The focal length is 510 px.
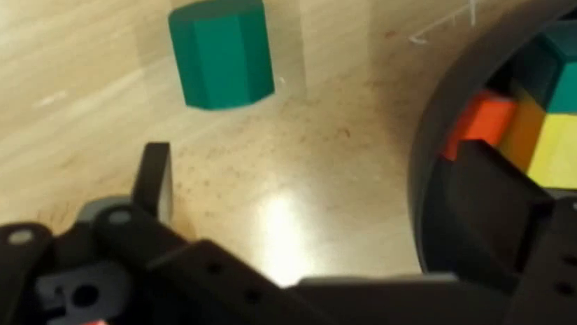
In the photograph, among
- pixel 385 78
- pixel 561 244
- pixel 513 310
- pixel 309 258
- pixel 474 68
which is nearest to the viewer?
pixel 513 310

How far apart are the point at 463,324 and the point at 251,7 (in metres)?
0.14

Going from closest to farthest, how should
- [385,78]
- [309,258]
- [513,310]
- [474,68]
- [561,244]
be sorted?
[513,310], [561,244], [474,68], [385,78], [309,258]

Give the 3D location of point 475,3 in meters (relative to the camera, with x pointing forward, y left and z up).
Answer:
(0.225, -0.079, 0.068)

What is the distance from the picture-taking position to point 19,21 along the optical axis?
21.0cm

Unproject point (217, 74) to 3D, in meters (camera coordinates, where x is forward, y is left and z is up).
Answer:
(0.185, 0.026, 0.032)

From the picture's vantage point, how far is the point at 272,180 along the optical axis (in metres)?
0.26

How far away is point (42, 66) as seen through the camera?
0.22 metres

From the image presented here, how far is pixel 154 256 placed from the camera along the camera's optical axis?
9.4cm

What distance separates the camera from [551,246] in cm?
10.2

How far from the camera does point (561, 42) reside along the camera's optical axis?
8.11 inches

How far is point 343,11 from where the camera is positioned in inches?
8.72

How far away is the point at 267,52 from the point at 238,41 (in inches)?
0.64

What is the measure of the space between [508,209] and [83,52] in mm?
178

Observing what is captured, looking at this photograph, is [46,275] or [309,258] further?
[309,258]

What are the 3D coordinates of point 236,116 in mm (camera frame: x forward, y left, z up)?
(238, 24, 21)

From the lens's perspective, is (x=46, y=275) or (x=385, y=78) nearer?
(x=46, y=275)

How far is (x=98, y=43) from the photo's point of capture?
0.713 ft

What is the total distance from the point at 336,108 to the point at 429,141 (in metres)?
0.06

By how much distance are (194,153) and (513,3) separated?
155 mm

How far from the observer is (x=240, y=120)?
0.24 metres

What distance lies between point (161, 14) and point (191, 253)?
0.495 feet

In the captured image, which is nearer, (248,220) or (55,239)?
(55,239)
